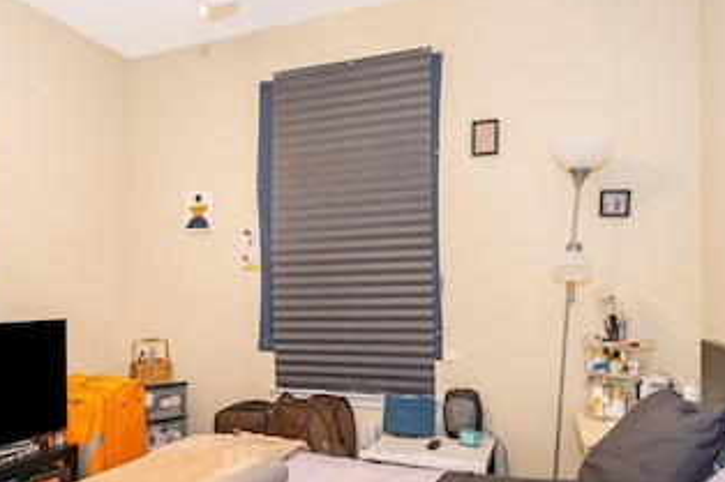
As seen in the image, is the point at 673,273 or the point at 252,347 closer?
the point at 673,273

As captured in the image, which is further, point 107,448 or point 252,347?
point 252,347

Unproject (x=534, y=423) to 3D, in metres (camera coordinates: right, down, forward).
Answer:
(0.85, 0.96, 3.21)

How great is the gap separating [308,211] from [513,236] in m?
1.16

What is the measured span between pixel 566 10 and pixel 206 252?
246 centimetres

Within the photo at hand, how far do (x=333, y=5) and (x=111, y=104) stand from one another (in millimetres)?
1619

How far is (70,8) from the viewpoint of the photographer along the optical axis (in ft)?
10.9

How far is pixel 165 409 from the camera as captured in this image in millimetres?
3516

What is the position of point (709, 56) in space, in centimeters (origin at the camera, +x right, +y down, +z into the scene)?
(147, -79, 293)

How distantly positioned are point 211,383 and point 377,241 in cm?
146

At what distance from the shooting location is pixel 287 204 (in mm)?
3630

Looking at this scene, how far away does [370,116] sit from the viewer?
355 cm

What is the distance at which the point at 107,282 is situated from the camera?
3766mm

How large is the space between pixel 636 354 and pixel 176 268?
8.90 ft

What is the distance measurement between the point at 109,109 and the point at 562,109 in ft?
9.15

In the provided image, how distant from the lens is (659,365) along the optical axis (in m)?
3.07

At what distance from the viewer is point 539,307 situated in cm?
325

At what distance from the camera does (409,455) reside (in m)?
2.89

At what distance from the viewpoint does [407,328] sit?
134 inches

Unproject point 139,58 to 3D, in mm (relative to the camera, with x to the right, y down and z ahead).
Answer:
(-1601, -1283, 4085)
